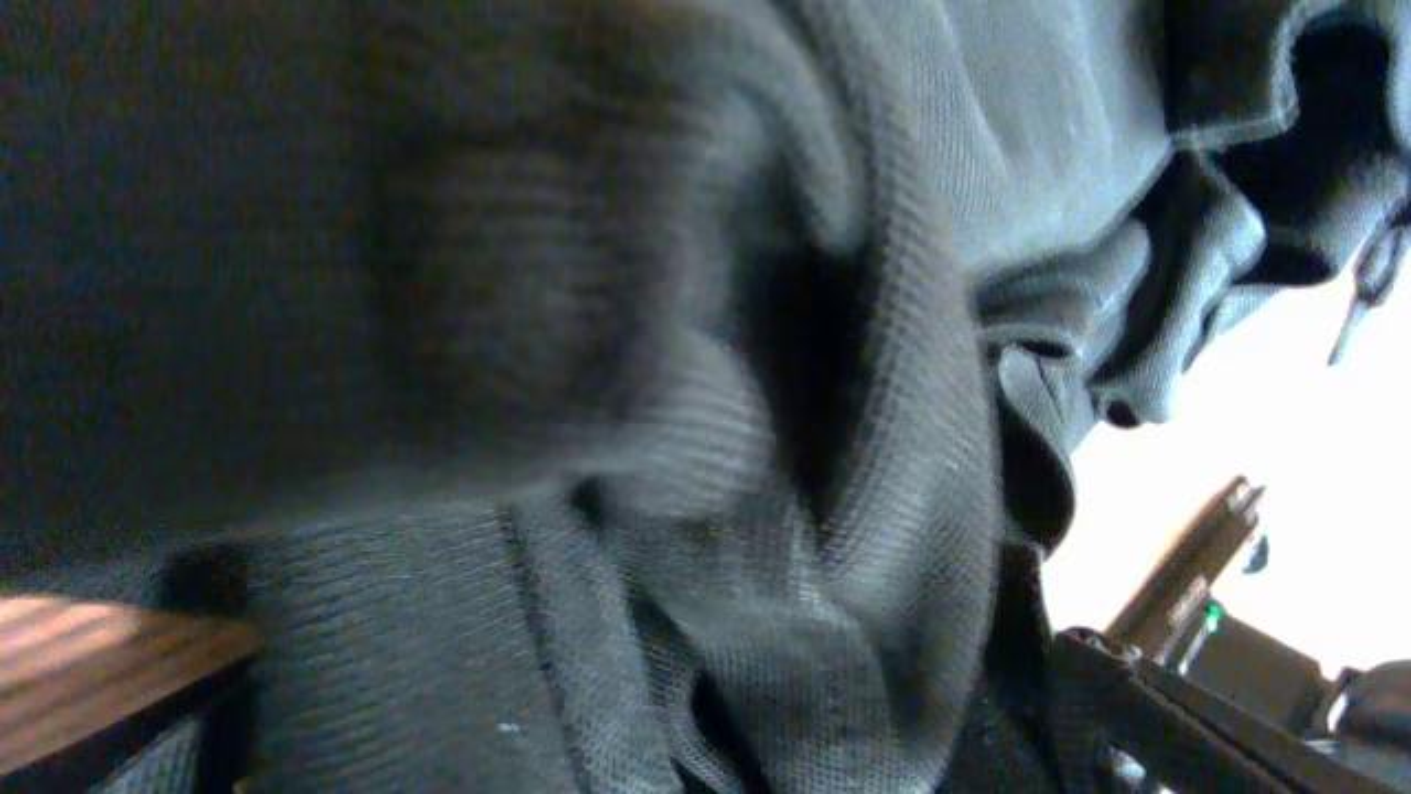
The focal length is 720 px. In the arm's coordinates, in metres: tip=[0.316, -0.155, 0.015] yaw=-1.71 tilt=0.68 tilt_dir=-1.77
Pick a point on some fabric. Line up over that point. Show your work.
Fabric: pixel (580, 329)
Spot straight below the gripper: (701, 652)
Offset right in the image ≈ -0.015 m
Offset up in the image ≈ 0.051 m
Image right, in the arm's axes = (cos(yaw), sin(yaw)) = (cos(-1.71), sin(-1.71)) = (-0.139, -0.990)
Image up, in the arm's axes = (-sin(yaw), cos(yaw)) = (0.990, -0.139)
Move = offset right · image right + offset up · image up = -0.015 · (-0.139, -0.990) + 0.051 · (0.990, -0.139) = (0.053, 0.008) m
New position = tip + move = (0.316, -0.155) + (0.053, 0.008) = (0.369, -0.147) m
Distance to move = √(0.053² + 0.008²) = 0.054 m
Already lined up (within 0.02 m)? 0.054 ≥ 0.02, so no
